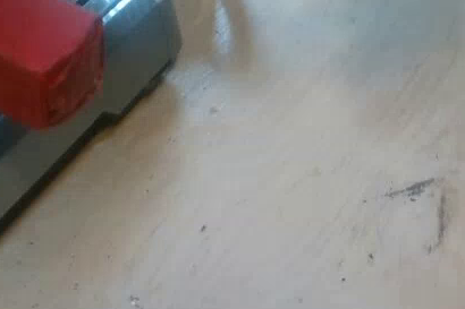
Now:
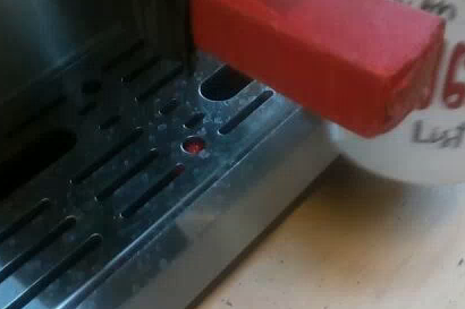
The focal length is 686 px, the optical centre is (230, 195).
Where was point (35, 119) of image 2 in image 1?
out of view
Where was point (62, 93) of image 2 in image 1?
out of view
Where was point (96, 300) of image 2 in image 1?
out of view
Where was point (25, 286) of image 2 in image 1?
out of view
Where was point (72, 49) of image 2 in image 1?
out of view
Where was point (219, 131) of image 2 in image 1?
out of view
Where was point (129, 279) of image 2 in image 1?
out of view
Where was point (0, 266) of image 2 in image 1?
out of view
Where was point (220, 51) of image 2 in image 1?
out of view
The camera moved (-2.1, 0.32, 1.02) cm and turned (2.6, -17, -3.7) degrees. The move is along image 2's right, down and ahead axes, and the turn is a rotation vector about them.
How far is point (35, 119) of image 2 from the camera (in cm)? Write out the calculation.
Same point in image 1: out of view, so can't triangulate
Estimated depth: about 31.9 cm
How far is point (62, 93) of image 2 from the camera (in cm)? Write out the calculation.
Same point in image 1: out of view, so can't triangulate
Estimated depth: about 33.0 cm
